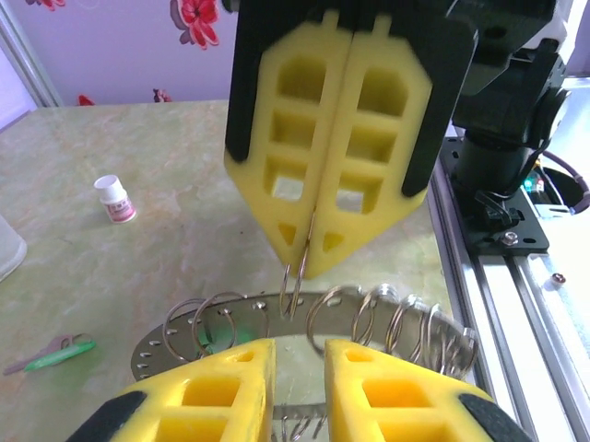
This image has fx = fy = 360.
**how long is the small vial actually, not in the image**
About 56 mm.

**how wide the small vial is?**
About 27 mm.

